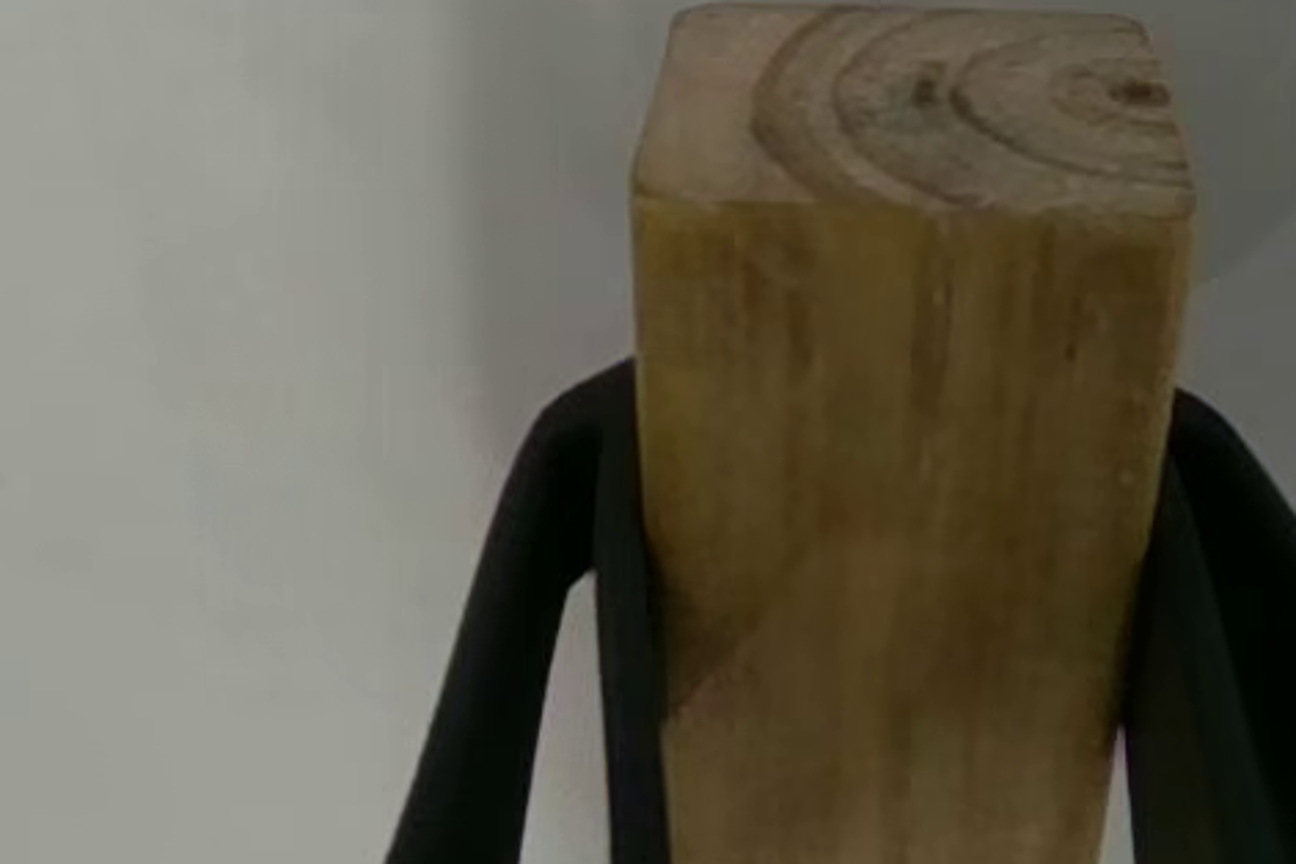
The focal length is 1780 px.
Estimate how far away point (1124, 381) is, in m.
0.10
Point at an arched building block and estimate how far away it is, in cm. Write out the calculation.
Position in the image: (912, 562)
Edge pixels: (641, 486), (1155, 506)
Apparent size = √((1155 - 641)² + (506 - 486)²) = 514 px
Actual size ≈ 2.9 cm
Distance from the camera = focal length · actual size / apparent size = 1780 · 2.9 / 514 = 10.0 cm
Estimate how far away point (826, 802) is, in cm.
11.4
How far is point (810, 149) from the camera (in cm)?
9.7
